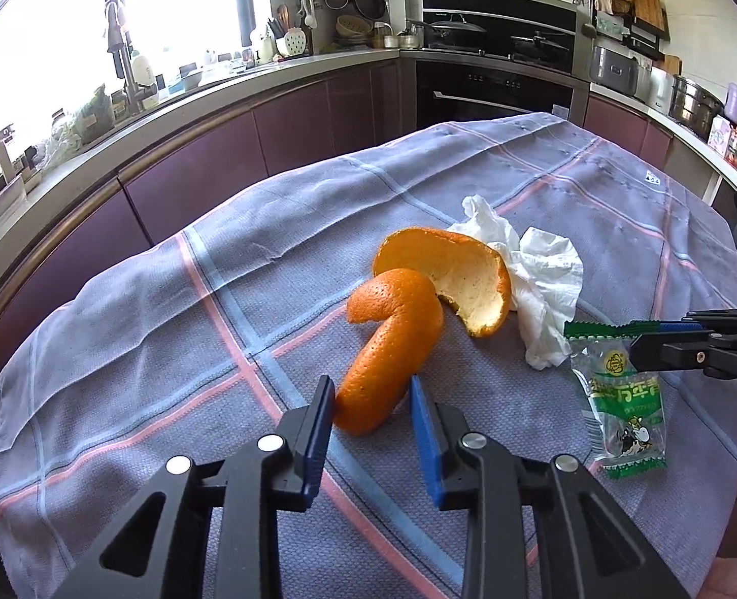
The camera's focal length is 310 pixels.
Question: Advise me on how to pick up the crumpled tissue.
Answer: Pinch it lightly to avoid tearing it.

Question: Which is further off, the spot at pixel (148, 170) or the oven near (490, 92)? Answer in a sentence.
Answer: The oven near (490, 92) is further away.

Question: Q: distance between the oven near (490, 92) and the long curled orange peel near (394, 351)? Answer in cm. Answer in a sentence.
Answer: I'd say 150.2 cm.

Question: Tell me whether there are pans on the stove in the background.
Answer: Yes, there are pans on the stove.

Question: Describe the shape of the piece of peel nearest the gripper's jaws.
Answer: Long and curved, hooked at the top.

